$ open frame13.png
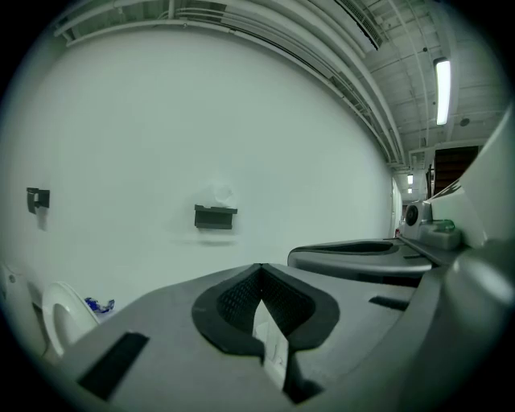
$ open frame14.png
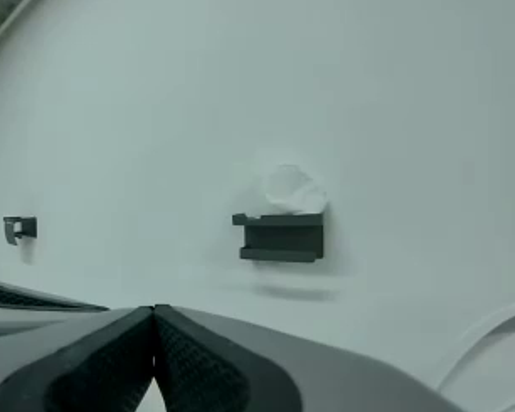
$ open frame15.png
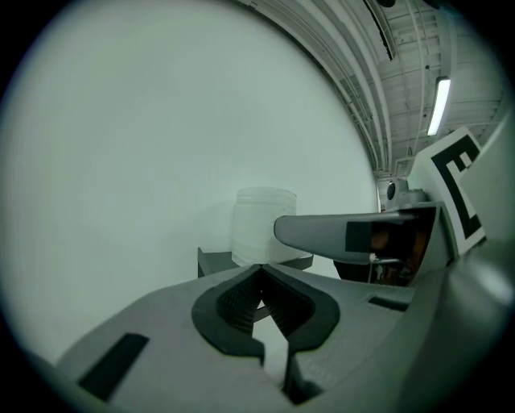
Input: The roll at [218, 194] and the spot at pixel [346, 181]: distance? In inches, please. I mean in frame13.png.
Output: approximately 45.3 inches
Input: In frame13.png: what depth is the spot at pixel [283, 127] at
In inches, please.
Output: approximately 27.2 inches
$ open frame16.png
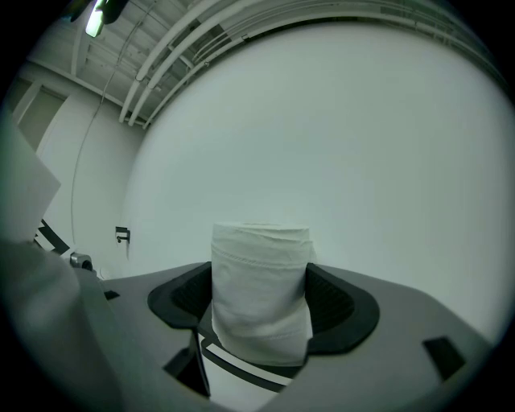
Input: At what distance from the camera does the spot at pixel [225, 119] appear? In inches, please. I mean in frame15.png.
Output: approximately 7.9 inches
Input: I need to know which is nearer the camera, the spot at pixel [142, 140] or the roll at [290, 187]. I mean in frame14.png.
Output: the roll at [290, 187]
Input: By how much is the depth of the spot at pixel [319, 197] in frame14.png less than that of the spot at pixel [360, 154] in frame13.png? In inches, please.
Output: 27.0 inches
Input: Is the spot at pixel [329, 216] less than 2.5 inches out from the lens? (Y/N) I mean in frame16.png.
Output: N
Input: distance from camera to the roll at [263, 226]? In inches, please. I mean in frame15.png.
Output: approximately 5.4 inches
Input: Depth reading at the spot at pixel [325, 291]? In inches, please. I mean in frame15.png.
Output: approximately 2.3 inches
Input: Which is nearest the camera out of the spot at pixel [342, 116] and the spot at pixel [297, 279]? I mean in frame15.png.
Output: the spot at pixel [297, 279]
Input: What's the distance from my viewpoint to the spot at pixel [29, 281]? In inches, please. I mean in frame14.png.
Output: approximately 34.4 inches
